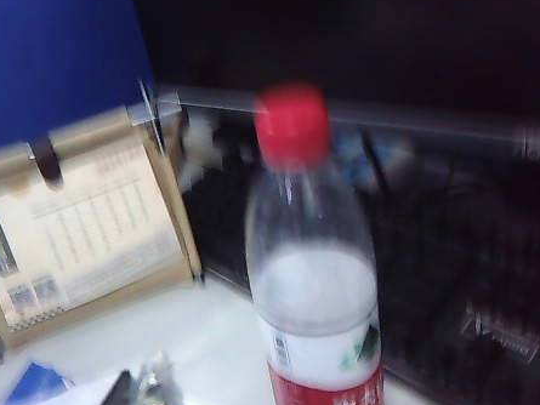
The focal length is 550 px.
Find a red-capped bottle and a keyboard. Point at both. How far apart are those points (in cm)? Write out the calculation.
Red-capped bottle: at (310, 251), depth: about 24.9 cm
Keyboard: at (475, 286), depth: about 36.7 cm
Offset in the image plane: about 14.1 cm
Depth offset = 36.7 - 24.9 = 11.8 cm
Total distance = sqrt(offset in the image plane^2 + depth offset^2) = sqrt(14.1^2 + 11.8^2) = 18.4 cm
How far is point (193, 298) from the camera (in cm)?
48.5
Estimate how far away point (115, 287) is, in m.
0.48
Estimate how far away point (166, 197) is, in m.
0.49
